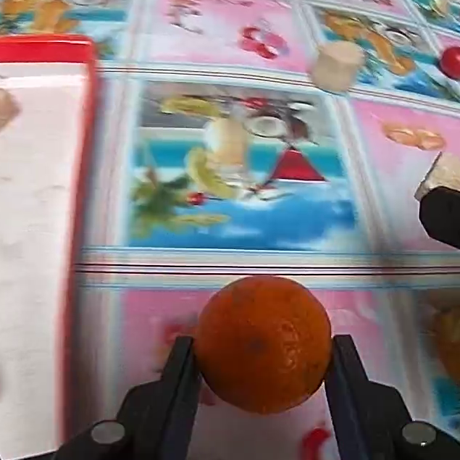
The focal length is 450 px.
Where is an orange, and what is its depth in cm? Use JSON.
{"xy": [261, 334], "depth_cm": 10.0}
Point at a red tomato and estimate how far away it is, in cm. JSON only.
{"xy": [458, 62], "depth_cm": 34.8}
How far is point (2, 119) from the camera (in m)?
0.212
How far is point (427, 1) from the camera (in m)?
0.463
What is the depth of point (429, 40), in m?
0.400
